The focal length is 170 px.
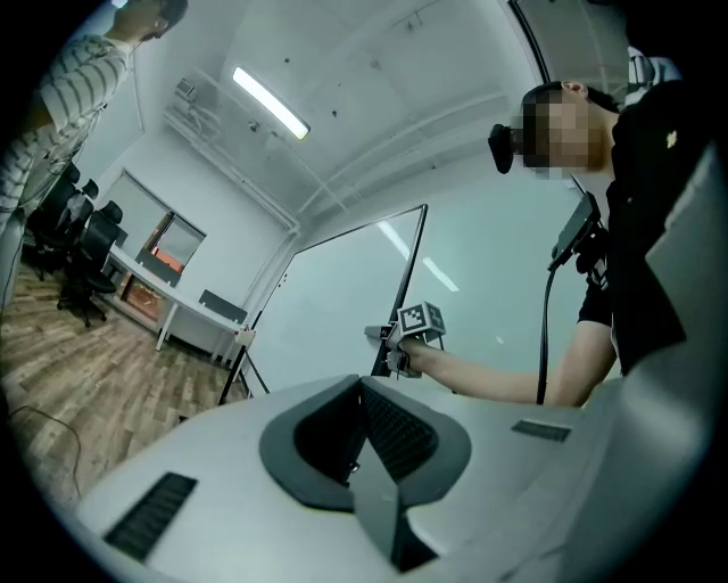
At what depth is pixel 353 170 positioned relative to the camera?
2248mm

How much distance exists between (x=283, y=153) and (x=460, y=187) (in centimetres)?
280.4

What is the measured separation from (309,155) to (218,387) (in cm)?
353.9

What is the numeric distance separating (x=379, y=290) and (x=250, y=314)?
276.5cm

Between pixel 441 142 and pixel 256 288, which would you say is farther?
pixel 256 288

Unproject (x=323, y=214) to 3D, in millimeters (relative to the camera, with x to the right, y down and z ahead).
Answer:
(-786, -1535, 3306)

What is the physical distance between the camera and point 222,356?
217.7cm

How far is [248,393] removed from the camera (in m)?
1.729

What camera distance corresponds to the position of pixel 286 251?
3013 mm

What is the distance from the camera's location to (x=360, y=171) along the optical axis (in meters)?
2.239

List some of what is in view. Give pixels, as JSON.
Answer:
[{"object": "board", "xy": [340, 306]}]

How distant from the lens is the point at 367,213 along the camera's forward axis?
88.92 inches

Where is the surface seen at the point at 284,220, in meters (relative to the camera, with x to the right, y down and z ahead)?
(-1.416, -1.276, 2.883)

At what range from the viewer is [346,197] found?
109.20 inches

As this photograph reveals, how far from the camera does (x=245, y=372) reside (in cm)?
208.2

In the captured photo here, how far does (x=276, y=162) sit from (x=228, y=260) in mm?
1933

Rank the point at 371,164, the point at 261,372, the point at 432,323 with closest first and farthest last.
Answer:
the point at 432,323 < the point at 261,372 < the point at 371,164

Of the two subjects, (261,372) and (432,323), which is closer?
(432,323)
